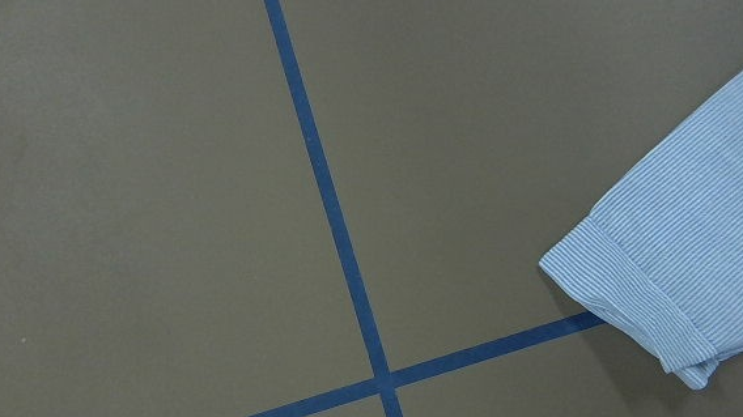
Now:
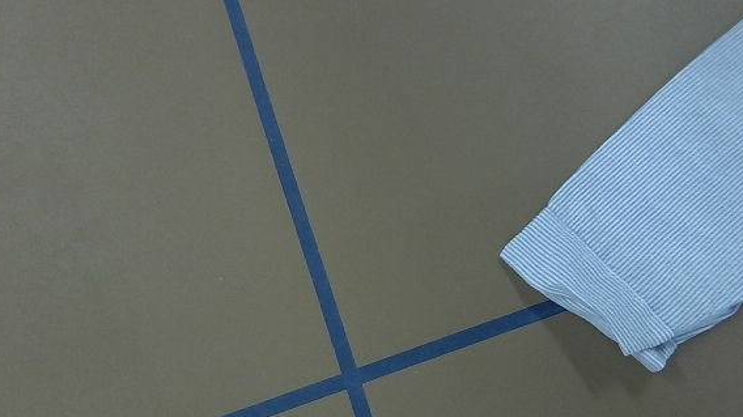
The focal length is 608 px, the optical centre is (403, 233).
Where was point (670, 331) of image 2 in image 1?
[713, 349]
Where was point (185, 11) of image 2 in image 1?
[225, 5]
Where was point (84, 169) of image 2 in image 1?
[122, 163]
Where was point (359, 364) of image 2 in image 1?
[392, 368]
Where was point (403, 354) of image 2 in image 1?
[437, 361]
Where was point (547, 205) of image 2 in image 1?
[588, 215]
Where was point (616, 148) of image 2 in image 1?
[662, 157]
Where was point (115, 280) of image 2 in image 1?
[151, 275]
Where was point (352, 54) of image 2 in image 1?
[393, 53]
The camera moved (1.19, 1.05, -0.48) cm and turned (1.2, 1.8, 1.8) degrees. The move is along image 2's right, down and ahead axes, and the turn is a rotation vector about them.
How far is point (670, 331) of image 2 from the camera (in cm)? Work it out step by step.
In image 1: (713, 349)
Lens distortion: small
Without the rotation = (713, 349) rotated by (-1.2, -1.8, -1.8) degrees = (694, 351)
Disparity in x = 694 - 670 = 24 px
Pixels from centre = 694 - 403 = 291 px
Depth = (focal length · move right - pixels from centre · move ahead) / disparity = (608 · 1.19 - 291 · (-0.48)) / 24 = (723.52 - (-139.68)) / 24 = 863.2 / 24 = 36.0 cm
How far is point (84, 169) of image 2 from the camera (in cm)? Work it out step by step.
In image 1: (122, 163)
Lens distortion: small
Without the rotation = (122, 163) rotated by (-1.2, -1.8, -1.8) degrees = (97, 184)
Disparity in y = 184 - 169 = 15 px
Pixels from centre = 184 - 233 = -49 px
Depth = (focal length · move down - pixels from centre · move ahead) / disparity = (608 · 1.05 - (-49) · (-0.48)) / 15 = (638.4 - 23.52) / 15 = 614.88 / 15 = 41.0 cm
